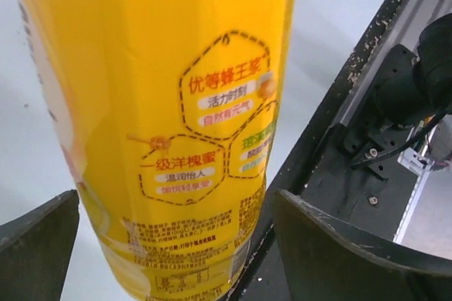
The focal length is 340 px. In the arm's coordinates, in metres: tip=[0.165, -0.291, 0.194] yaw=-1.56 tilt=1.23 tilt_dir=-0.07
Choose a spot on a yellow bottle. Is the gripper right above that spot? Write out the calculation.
Yellow bottle: pixel (157, 44)
Spot straight below the gripper: (175, 198)
Error right in the picture ≈ -0.022 m
Error up in the picture ≈ 0.012 m
Picture right, in the arm's axes = (cos(yaw), sin(yaw)) = (cos(-1.56), sin(-1.56)) = (0.011, -1.000)
Picture up, in the arm's axes = (-sin(yaw), cos(yaw)) = (1.000, 0.011)
Move = error right × picture right + error up × picture up = -0.022 × (0.011, -1.000) + 0.012 × (1.000, 0.011) = (0.012, 0.022) m
New position = tip + move = (0.165, -0.291) + (0.012, 0.022) = (0.177, -0.269) m
Length of the move = √(0.012² + 0.022²) = 0.025 m
Lined up (within 0.02 m)? 0.025 ≥ 0.02, so no
